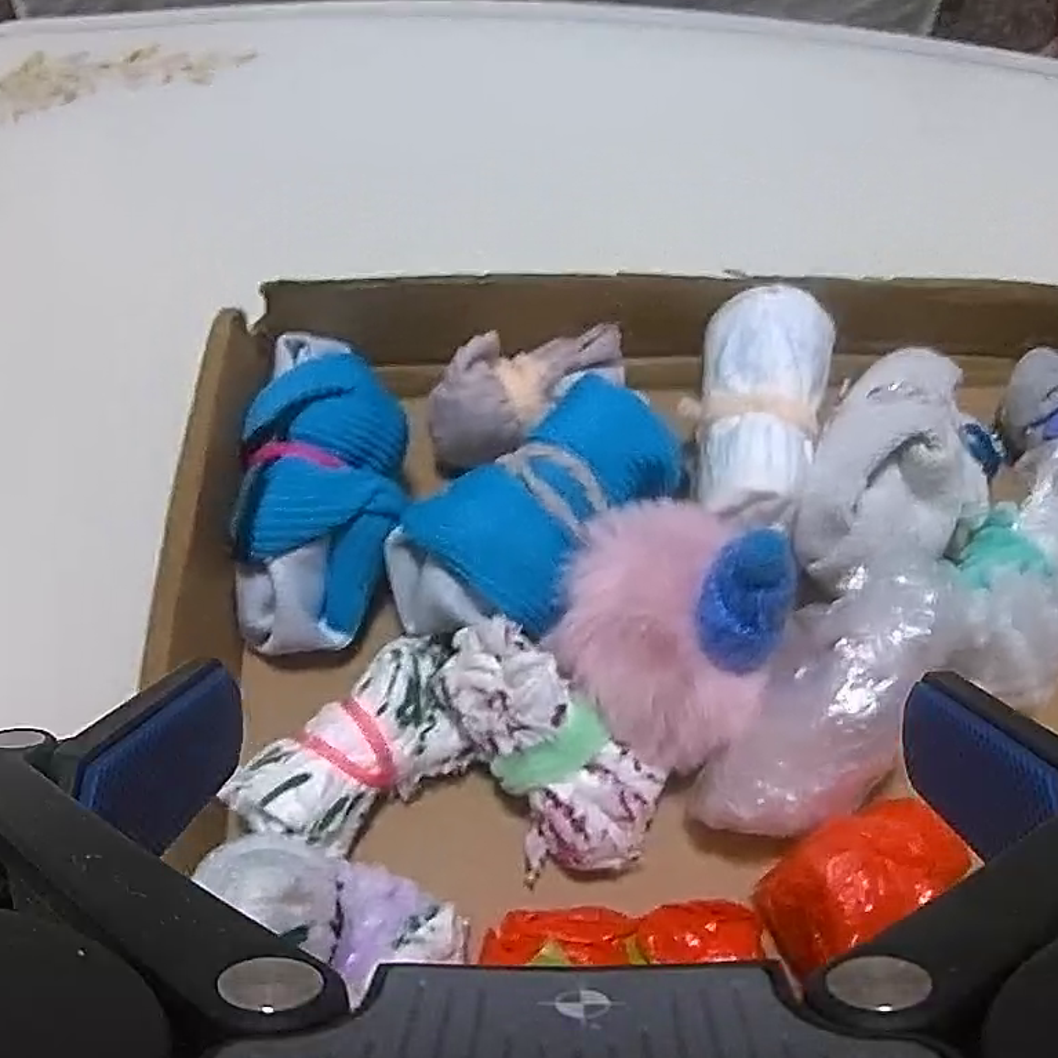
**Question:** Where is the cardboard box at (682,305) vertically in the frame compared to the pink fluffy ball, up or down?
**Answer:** up

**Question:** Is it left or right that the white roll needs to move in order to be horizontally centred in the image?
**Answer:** left

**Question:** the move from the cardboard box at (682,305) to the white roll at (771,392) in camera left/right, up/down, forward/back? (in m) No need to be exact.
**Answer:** 0.02 right / 0.03 down / 0.04 back

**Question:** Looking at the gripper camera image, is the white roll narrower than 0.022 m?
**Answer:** No.

